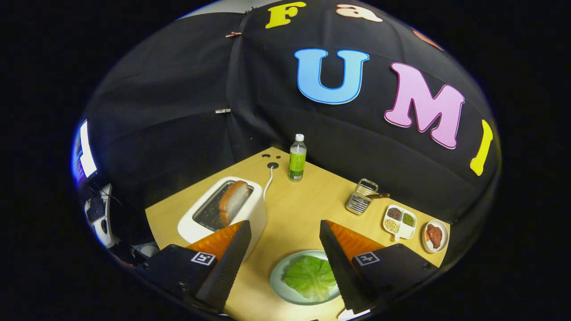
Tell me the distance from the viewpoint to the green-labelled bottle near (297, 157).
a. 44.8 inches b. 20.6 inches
b
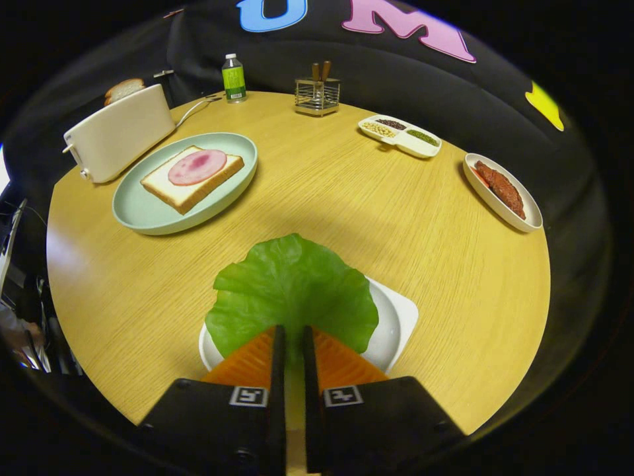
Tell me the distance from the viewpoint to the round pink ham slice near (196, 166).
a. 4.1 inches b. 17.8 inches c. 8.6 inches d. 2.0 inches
c
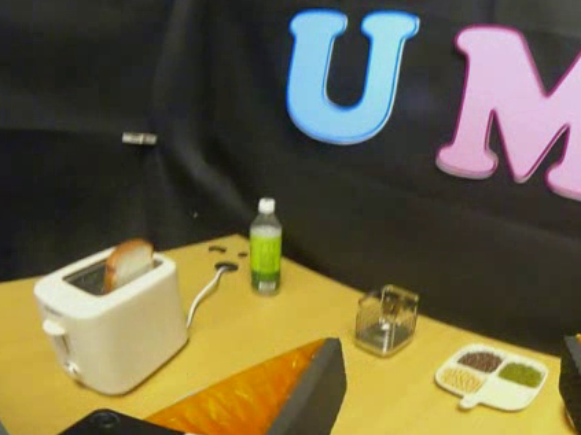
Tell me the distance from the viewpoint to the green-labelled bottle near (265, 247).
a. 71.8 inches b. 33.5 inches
b
